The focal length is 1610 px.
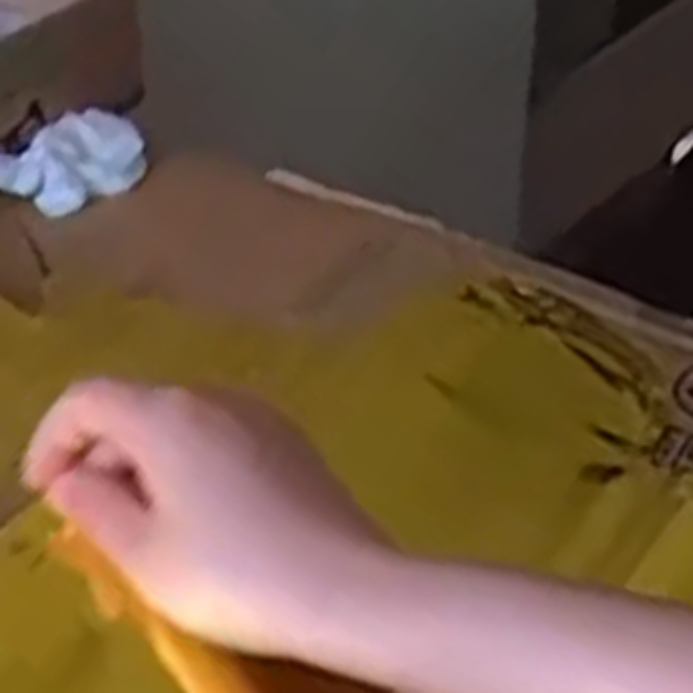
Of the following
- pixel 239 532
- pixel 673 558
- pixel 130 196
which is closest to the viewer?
pixel 239 532

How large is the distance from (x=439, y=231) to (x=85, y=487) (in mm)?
264

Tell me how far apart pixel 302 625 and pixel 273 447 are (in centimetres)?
5.3

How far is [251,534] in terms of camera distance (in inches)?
16.92

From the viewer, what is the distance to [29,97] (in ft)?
2.45

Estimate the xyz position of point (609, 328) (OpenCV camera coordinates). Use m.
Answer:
(0.107, -0.008, 0.666)

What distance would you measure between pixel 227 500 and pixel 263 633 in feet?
0.12

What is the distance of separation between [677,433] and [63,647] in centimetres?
25.2

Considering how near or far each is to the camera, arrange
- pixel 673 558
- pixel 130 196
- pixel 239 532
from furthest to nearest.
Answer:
pixel 130 196 > pixel 673 558 > pixel 239 532

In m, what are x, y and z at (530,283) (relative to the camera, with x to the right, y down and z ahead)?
(0.078, -0.027, 0.685)

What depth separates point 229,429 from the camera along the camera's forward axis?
1.481ft

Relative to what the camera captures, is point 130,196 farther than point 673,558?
Yes

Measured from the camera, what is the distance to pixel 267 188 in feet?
2.39

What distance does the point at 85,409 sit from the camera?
0.47 metres

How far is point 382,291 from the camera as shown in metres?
0.70

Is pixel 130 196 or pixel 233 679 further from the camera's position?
pixel 130 196

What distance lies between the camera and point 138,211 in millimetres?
725

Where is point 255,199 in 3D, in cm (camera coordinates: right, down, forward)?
(-4.1, -6.7, 72.4)

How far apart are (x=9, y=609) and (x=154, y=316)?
7.12 inches

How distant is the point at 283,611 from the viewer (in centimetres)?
42.7

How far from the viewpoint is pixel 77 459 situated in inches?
18.89

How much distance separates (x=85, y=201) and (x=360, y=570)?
34.6cm
